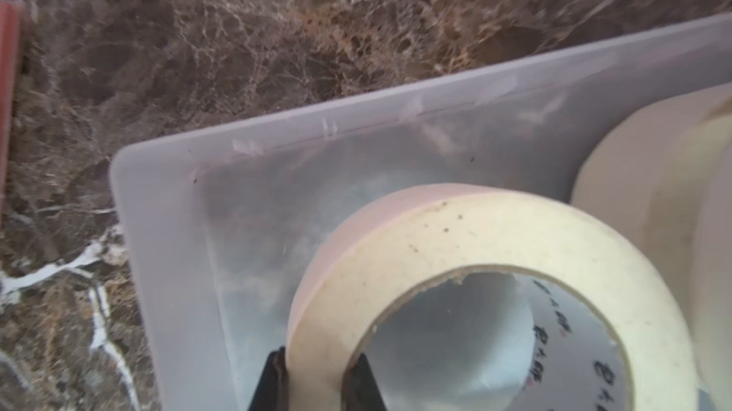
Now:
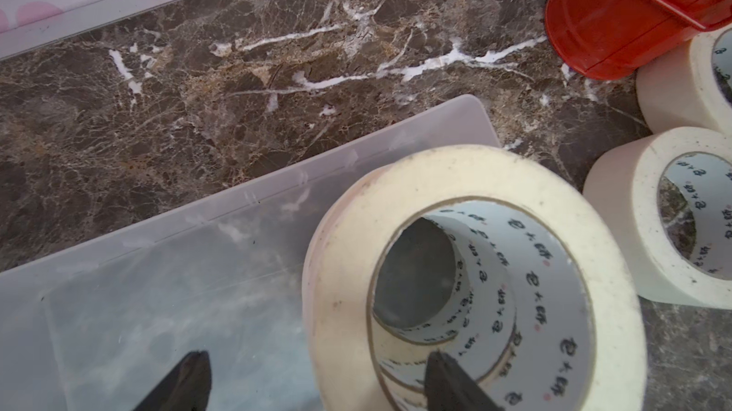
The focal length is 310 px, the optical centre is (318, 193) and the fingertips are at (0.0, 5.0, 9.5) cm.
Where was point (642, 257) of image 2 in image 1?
out of view
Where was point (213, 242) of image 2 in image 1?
[413, 148]
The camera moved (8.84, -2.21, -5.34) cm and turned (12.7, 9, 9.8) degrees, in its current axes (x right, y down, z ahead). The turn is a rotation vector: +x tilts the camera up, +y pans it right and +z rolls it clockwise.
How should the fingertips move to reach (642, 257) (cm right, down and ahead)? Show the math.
Same point in image 1: out of view, so can't triangulate
Estimated depth ≈ 19.8 cm
Right of the camera ≈ 20.8 cm
Down from the camera ≈ 3.8 cm
Offset = (right, down, depth) − fingertips = (20.8, 3.8, 19.8) − (0.0, 5.0, 9.5) = (20.8, -1.2, 10.3) cm
Is that point where the fingertips would close? no
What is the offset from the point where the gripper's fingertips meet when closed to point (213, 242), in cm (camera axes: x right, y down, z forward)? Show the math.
Same point in image 1: (413, 148)
Lens distortion: small
Corrected for the turn = (413, 148) rotated by (-12.7, -9, -9.8) degrees = (358, 206)
Disparity in x = 358 − 213 = 145 px
Pixels from centre = 358 − 318 = 40 px
Depth = (focal length × move right − pixels from centre × move ahead) / disparity = (310 × 8.84 − 40 × (-5.34)) / 145 = (2740.4 − (-213.6)) / 145 = 2954 / 145 = 20.4 cm
Right of the camera ≈ -6.9 cm
Down from the camera ≈ 3.0 cm
Offset = (right, down, depth) − fingertips = (-6.9, 3.0, 20.4) − (0.0, 5.0, 9.5) = (-6.9, -2.0, 10.9) cm
Is that point where the fingertips would close? no
